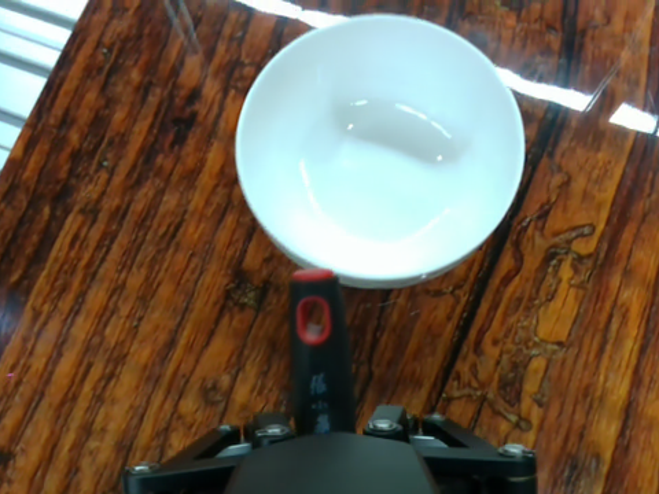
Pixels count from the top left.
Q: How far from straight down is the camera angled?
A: 17°
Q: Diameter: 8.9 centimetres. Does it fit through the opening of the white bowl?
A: yes
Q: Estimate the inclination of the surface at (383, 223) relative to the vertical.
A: 87°
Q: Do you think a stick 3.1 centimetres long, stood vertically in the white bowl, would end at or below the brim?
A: yes
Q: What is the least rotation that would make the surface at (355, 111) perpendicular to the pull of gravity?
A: 47°
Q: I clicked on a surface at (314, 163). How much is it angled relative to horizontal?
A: 32°
